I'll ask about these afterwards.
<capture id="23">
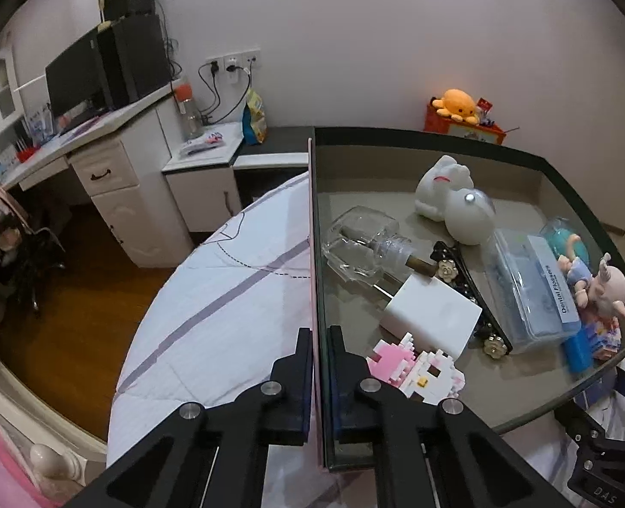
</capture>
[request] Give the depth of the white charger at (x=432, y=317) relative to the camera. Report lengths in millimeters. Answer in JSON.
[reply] {"value_mm": 126}
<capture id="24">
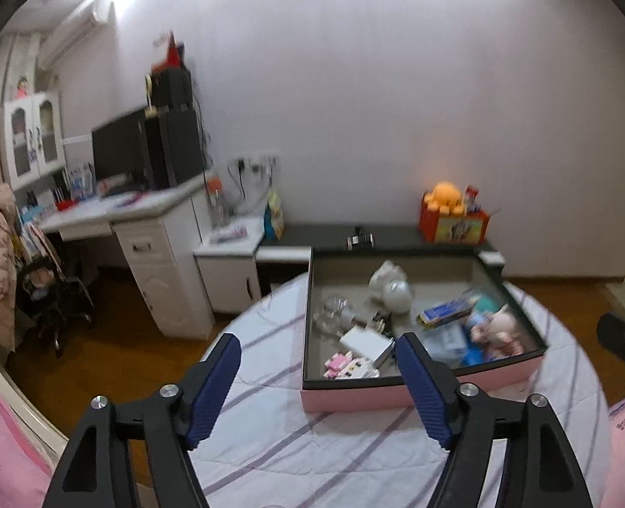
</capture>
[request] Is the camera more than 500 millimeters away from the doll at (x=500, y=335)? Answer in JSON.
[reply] {"value": false}
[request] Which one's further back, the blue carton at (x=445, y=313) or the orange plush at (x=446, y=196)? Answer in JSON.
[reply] {"value": "orange plush"}
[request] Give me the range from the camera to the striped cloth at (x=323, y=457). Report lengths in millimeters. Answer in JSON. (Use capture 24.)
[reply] {"value_mm": 186}
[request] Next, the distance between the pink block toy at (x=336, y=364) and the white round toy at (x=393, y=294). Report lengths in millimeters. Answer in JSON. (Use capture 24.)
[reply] {"value_mm": 125}
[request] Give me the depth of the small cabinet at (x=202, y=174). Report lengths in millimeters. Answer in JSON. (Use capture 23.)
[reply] {"value_mm": 900}
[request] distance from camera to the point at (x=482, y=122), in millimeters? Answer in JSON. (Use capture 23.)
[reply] {"value_mm": 901}
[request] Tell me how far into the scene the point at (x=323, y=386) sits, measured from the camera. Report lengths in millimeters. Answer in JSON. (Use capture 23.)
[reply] {"value_mm": 81}
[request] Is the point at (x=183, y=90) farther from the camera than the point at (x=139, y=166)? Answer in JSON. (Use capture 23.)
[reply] {"value": true}
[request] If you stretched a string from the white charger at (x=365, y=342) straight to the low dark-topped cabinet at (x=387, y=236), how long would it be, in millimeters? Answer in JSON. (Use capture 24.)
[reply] {"value_mm": 1049}
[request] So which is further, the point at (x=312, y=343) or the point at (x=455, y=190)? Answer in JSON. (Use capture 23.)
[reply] {"value": "point at (x=455, y=190)"}
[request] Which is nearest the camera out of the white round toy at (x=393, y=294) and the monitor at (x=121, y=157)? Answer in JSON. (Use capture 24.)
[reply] {"value": "white round toy"}
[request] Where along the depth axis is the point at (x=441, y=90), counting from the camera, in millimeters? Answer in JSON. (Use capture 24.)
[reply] {"value_mm": 1014}
